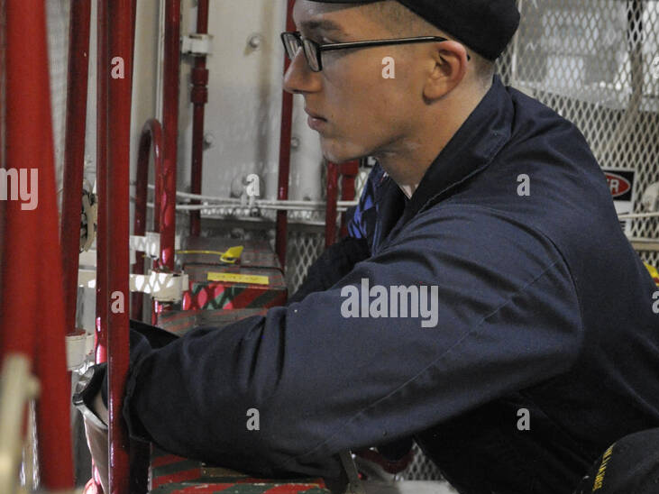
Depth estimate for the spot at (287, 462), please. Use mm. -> Roughly 1431 mm.
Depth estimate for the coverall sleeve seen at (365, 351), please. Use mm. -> Roughly 1441 mm.
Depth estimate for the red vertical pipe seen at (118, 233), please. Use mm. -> Roughly 1397 mm.
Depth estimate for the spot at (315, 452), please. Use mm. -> Roughly 1432 mm.
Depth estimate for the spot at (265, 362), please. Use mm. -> Roughly 1426 mm.
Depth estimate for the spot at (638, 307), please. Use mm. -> Roughly 1675 mm.
